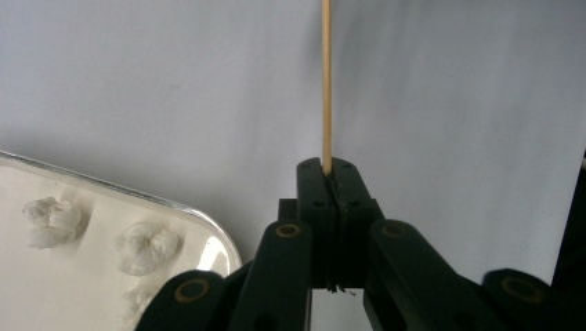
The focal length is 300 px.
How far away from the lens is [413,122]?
138mm

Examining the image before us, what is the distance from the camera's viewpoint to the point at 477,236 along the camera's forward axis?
13.5 centimetres

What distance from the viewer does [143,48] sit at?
142mm

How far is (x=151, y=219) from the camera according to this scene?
13.6 centimetres

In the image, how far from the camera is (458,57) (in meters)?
0.139

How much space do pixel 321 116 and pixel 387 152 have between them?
0.035 metres

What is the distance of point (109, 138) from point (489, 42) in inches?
7.24

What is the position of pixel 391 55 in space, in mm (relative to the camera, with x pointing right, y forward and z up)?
(46, 140, 51)

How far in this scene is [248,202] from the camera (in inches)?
5.44

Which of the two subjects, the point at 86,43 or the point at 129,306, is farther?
the point at 86,43

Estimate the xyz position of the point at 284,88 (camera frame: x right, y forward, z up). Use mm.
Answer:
(-4, 140, 36)

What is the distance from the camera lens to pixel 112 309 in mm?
135

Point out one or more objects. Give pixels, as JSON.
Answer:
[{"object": "thin wooden skewer", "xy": [326, 83]}]

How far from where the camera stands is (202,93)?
0.141 m

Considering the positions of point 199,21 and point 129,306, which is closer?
point 129,306

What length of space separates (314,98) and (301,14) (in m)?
0.041

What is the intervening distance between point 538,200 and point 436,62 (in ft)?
0.257
